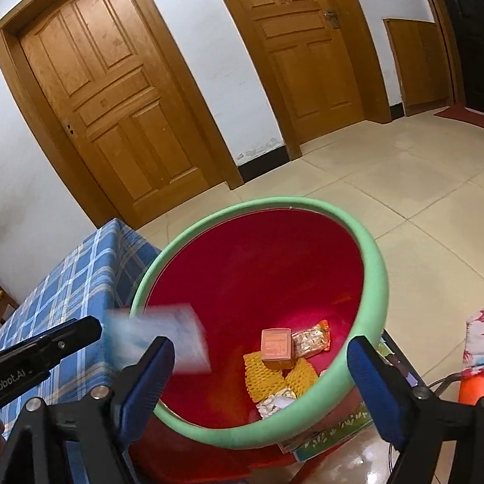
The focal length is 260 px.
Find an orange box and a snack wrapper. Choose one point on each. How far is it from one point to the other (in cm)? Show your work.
Orange box: at (278, 344), depth ~ 36.5 cm
Snack wrapper: at (311, 336), depth ~ 40.2 cm
Offset in the image plane ~ 5.6 cm
Depth offset = 40.2 - 36.5 = 3.7 cm
Distance = sqrt(offset in the image plane**2 + depth offset**2) = sqrt(5.6**2 + 3.7**2) = 6.7 cm
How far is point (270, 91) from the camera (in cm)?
132.7
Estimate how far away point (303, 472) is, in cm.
37.1
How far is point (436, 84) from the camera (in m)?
1.52
